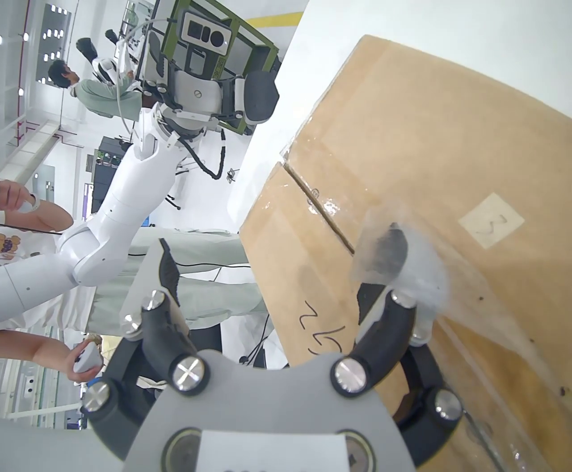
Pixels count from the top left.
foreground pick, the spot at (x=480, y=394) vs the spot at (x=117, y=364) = The spot at (x=117, y=364)
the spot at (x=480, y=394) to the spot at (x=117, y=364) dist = 15.8 cm
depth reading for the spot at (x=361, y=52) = 15.0 cm
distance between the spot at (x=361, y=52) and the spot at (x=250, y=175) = 44.4 cm
